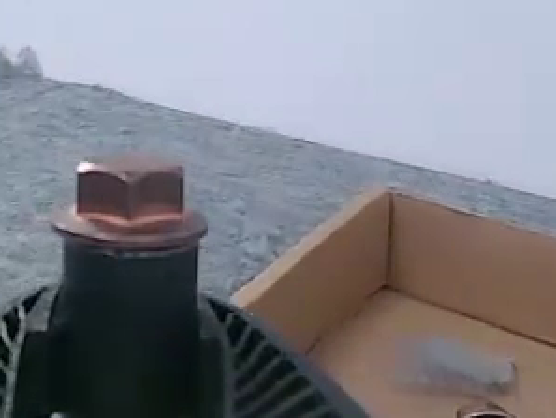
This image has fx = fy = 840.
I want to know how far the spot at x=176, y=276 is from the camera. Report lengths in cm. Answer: That's 10.8 centimeters.
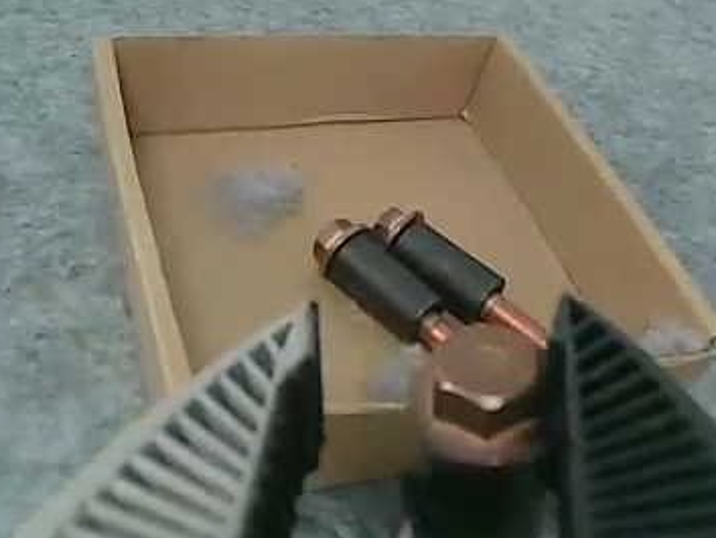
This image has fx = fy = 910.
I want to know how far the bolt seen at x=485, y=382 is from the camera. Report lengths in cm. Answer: That's 11.1 centimeters.
